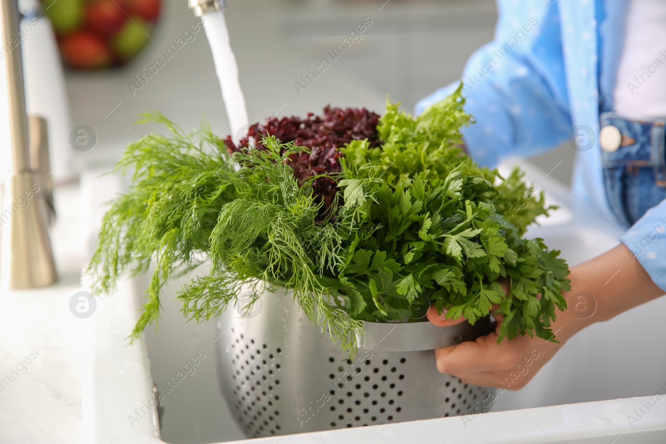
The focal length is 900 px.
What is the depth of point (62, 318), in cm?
57.3
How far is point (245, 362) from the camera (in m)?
0.49
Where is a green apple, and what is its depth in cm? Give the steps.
Position in the image: (130, 37)
Edges: (116, 53), (145, 21)
Span in pixels = √((145 - 116)² + (53 - 21)²) = 43 px
True span ≈ 6.0 cm
Depth = focal length · true span / span in pixels = 900 · 6.0 / 43 = 125.6 cm
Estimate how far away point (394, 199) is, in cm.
45.1
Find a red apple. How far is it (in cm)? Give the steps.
Position in the image: (85, 50)
Edges: (61, 44), (110, 58)
Span in pixels = √((110 - 61)² + (58 - 44)²) = 51 px
True span ≈ 7.0 cm
Depth = focal length · true span / span in pixels = 900 · 7.0 / 51 = 123.5 cm
